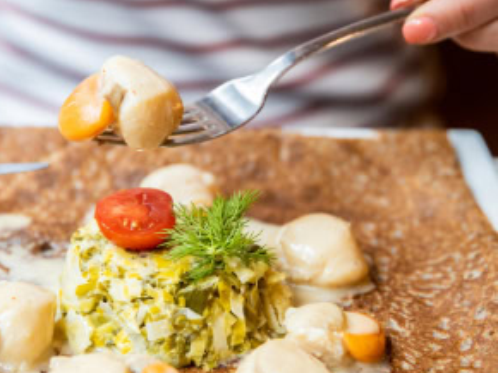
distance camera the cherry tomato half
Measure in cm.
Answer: 50.1 cm.
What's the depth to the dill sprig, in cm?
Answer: 49.6 cm.
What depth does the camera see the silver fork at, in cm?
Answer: 54.1 cm.
